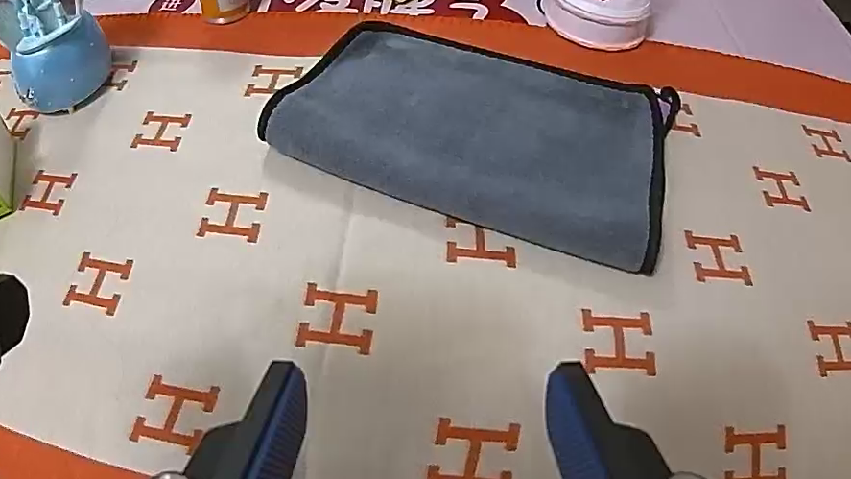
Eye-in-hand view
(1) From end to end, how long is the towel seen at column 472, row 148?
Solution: 299 millimetres
